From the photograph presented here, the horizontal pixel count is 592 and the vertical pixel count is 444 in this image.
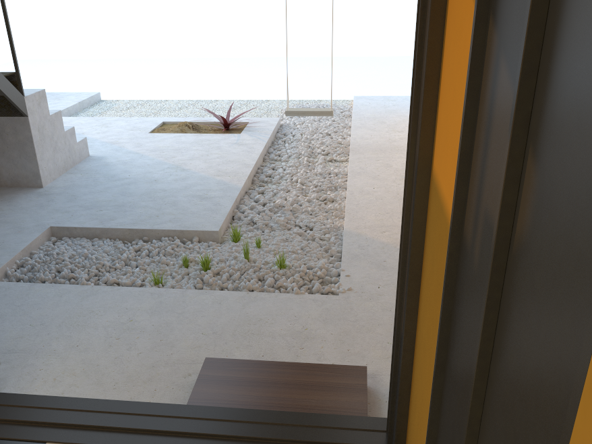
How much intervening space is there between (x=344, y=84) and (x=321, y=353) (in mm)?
11221

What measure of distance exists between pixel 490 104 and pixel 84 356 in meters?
2.35

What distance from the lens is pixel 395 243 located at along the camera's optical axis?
3893 millimetres

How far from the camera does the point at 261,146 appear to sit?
5.93 meters

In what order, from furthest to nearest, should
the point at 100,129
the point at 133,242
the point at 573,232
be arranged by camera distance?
the point at 100,129
the point at 133,242
the point at 573,232

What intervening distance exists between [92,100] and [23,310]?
6029 millimetres

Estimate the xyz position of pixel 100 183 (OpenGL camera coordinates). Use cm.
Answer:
(-163, 32, -494)

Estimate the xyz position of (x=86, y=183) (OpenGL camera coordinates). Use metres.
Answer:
(-1.75, 0.32, -4.95)

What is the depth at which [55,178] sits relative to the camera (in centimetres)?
506

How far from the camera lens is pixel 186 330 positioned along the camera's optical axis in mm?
2952

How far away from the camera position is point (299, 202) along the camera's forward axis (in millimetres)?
4704

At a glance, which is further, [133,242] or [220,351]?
[133,242]

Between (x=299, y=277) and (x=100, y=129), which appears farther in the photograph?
(x=100, y=129)

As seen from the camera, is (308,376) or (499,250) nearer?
(499,250)

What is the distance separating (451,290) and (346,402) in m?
1.20

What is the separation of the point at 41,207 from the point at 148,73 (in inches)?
459

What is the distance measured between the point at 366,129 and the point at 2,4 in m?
3.77

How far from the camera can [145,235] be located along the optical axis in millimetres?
4047

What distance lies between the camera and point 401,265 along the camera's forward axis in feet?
5.67

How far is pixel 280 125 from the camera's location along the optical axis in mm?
7064

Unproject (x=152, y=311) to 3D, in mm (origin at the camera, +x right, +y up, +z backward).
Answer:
(-765, -476, -3133)

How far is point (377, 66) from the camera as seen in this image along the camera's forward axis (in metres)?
15.7

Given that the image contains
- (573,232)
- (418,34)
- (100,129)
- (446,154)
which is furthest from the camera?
(100,129)
